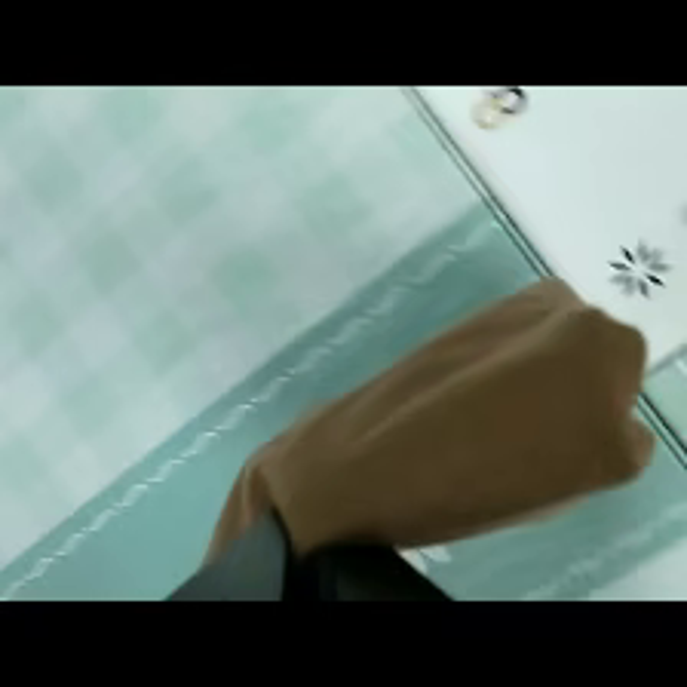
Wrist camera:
lens-to-point [111, 115] distance ... 0.539 m
farther from lens, point [479, 295] or point [65, 504] ... Point [65, 504]
depth at point [151, 203] ... 0.535 m
depth at point [219, 231] ... 0.525 m
camera-to-point [185, 433] distance ... 0.539 m
point [47, 262] z-depth ... 0.556 m
